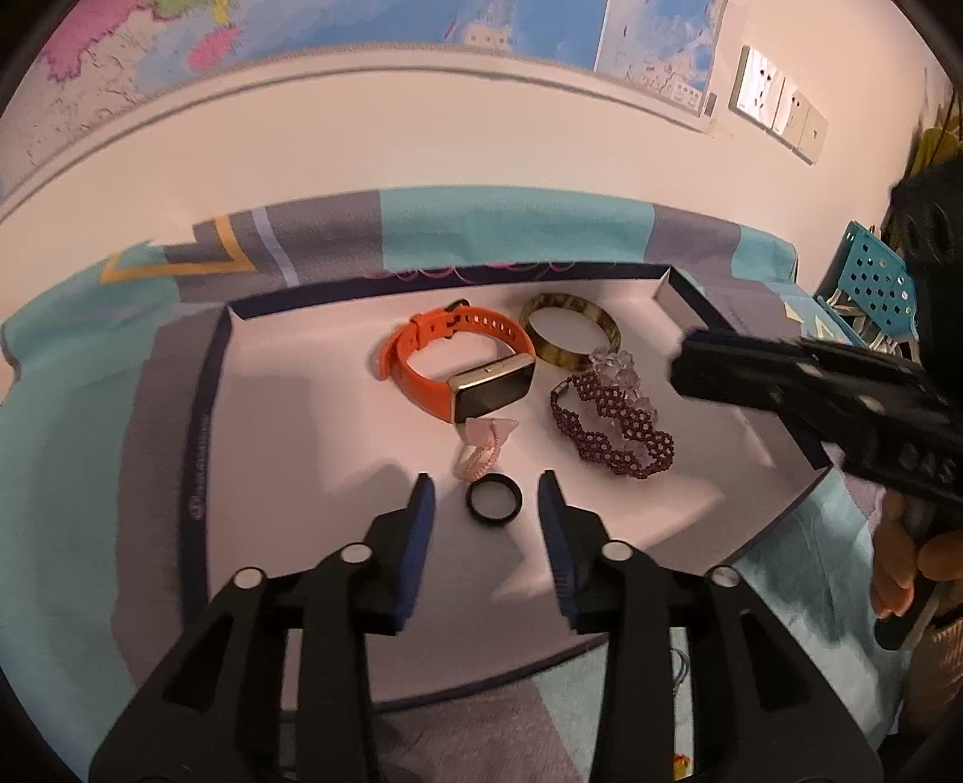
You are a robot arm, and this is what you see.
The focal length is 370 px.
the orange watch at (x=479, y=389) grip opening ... 6.5 cm.
